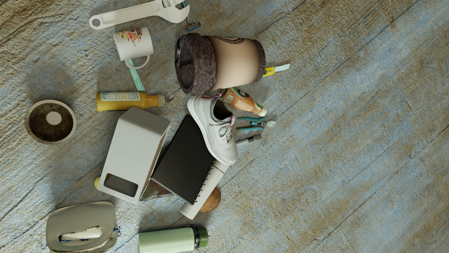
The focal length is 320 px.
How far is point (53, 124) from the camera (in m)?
0.836
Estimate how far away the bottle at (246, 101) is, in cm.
104.4
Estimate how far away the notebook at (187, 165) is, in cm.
99.4
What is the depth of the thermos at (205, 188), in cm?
106.0
